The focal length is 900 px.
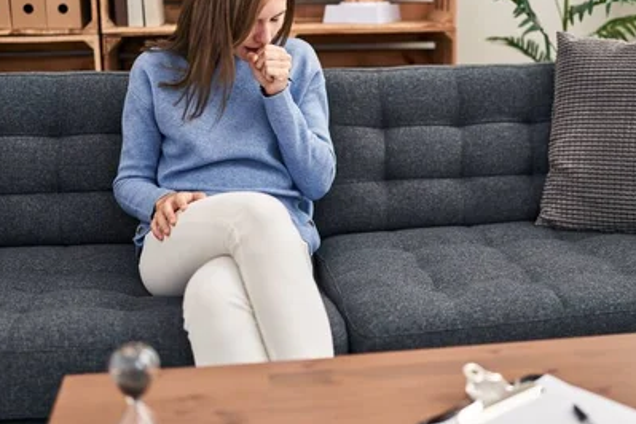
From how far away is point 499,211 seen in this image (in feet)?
6.82

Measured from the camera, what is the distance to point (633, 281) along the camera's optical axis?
5.41 feet

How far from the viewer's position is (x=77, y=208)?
197cm

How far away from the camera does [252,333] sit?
1.38m

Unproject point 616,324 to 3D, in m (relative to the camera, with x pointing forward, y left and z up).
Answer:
(1.59, -0.53, -0.20)

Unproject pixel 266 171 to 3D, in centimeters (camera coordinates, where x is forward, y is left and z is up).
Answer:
(179, 10, 8)

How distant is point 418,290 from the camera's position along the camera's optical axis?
1.63 metres

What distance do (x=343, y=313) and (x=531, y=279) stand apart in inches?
14.5

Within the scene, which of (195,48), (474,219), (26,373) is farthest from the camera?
(474,219)

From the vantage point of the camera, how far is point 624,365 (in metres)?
1.12

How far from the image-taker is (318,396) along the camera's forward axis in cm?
106

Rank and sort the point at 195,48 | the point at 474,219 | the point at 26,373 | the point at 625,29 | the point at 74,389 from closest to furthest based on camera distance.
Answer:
the point at 74,389
the point at 26,373
the point at 195,48
the point at 474,219
the point at 625,29

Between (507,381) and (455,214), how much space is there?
1.00 metres

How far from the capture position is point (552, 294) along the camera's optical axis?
161 centimetres

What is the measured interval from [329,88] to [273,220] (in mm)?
635

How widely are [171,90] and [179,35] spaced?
0.12 metres

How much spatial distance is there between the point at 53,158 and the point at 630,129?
49.0 inches

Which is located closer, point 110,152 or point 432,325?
point 432,325

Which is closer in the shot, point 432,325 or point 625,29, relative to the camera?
point 432,325

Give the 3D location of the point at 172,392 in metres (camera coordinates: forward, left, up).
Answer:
(1.07, 0.17, -0.21)

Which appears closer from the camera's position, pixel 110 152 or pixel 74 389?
pixel 74 389

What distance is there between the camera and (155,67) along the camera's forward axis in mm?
1793

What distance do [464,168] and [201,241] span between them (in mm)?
773
